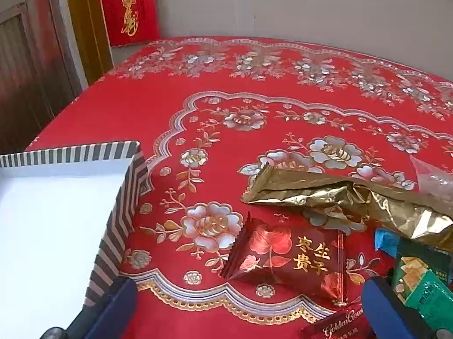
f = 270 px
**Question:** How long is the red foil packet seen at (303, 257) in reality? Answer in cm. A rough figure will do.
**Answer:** 8cm

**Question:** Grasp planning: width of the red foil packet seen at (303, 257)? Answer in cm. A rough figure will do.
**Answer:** 4cm

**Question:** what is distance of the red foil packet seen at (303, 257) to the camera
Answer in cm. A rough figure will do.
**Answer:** 16cm

